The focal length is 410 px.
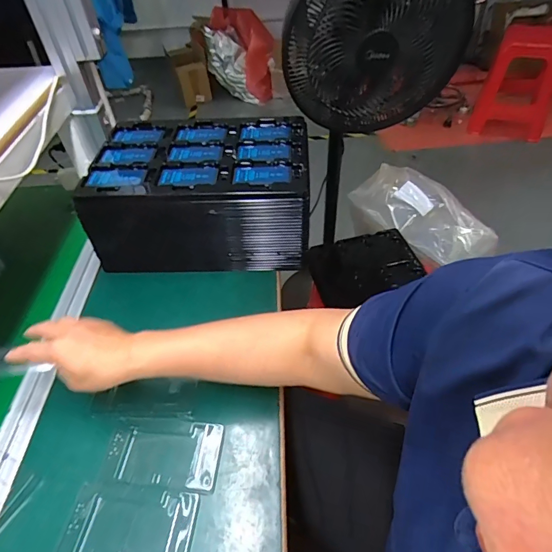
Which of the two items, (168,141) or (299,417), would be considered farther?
(168,141)

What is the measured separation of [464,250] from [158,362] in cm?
73.9

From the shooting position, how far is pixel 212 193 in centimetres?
55.5

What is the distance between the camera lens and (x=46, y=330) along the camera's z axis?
474 mm

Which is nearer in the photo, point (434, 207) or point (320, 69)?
point (320, 69)

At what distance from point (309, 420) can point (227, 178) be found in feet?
1.17

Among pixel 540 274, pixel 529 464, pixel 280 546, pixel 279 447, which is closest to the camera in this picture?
pixel 529 464

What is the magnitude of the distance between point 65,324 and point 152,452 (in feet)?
0.58

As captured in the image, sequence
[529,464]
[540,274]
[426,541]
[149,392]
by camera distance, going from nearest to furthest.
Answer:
[529,464]
[540,274]
[426,541]
[149,392]

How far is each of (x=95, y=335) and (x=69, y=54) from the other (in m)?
0.47

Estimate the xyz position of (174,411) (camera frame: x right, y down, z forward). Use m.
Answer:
(-0.124, 0.165, 0.494)

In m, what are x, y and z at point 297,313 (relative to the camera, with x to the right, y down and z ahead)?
(0.025, 0.044, 0.469)

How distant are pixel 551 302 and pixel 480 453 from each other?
0.571 ft

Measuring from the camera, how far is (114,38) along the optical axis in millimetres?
2231

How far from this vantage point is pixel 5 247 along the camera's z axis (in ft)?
3.10

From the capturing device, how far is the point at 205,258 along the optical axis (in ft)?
2.08

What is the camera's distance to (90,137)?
0.73m

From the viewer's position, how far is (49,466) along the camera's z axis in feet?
1.48

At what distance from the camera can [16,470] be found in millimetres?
453

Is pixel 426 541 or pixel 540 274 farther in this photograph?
pixel 426 541

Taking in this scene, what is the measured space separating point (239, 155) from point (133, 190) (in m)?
0.17

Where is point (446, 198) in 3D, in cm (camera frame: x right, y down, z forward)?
(40.2, -18.3, 95.8)

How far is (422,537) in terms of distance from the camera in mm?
295
